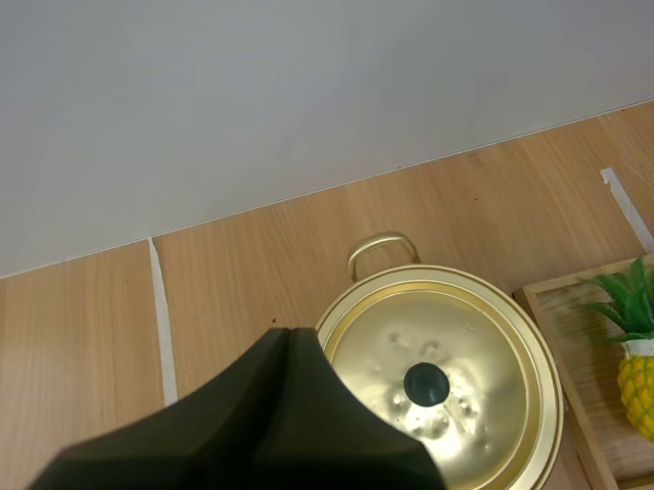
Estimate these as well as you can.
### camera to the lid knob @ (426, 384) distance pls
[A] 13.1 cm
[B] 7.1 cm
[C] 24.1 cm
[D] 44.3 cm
[C] 24.1 cm

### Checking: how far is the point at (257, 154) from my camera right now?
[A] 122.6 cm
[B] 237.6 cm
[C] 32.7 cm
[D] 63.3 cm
[C] 32.7 cm

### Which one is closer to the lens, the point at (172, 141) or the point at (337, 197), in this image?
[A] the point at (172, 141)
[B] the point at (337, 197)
[A] the point at (172, 141)

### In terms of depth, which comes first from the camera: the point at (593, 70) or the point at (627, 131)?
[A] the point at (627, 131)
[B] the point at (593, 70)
[B] the point at (593, 70)

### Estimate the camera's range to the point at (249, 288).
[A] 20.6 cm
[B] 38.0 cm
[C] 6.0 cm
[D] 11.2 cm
[B] 38.0 cm

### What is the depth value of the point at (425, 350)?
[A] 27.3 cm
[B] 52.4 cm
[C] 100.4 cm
[A] 27.3 cm

